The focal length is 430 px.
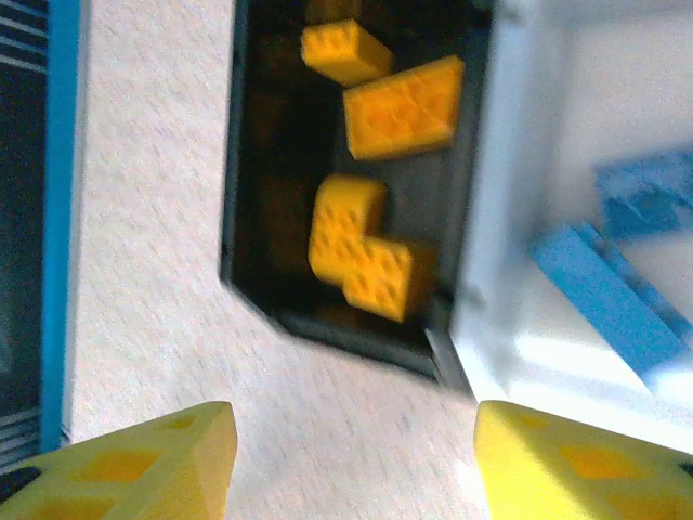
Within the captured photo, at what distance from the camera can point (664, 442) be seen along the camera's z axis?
0.143 m

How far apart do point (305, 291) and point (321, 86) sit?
118 millimetres

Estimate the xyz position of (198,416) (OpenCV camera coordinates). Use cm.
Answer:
(-2.9, 2.9, 8.1)

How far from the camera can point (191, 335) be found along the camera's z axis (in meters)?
0.354

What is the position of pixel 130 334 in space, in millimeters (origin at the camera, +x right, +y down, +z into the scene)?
(-210, 67, 406)

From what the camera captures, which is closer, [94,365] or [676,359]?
[676,359]

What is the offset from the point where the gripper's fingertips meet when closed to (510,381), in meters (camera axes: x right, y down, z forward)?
(0.064, 0.013, 0.077)

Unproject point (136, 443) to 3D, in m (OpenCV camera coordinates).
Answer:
(-0.035, 0.030, 0.070)

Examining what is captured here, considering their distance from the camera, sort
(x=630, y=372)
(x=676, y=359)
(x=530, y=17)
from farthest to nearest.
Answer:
(x=630, y=372)
(x=676, y=359)
(x=530, y=17)

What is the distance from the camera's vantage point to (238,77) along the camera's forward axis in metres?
0.194

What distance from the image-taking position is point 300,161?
0.768 ft

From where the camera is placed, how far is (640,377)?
155 mm

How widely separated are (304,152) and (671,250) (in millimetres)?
178

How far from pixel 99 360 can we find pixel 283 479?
0.858 ft

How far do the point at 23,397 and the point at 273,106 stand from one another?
0.577 metres

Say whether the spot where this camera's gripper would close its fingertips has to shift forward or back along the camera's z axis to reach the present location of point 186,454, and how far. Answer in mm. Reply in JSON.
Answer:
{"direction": "back", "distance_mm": 25}

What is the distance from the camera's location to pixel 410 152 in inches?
9.03

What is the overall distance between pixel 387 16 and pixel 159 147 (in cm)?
23.9

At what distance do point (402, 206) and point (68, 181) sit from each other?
0.468 meters

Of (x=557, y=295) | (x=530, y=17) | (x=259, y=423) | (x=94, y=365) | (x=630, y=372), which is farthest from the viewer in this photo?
(x=94, y=365)

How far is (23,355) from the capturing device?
539mm

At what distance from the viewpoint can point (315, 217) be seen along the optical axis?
254 millimetres

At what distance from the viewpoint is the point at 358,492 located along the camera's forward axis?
0.271m

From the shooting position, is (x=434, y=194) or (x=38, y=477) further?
(x=434, y=194)

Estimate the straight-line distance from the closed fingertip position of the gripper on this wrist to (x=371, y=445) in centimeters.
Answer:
18.7

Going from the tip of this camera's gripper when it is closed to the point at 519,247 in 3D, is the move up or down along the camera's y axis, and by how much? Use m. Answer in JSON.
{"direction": "up", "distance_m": 0.041}

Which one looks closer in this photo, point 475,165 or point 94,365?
point 475,165
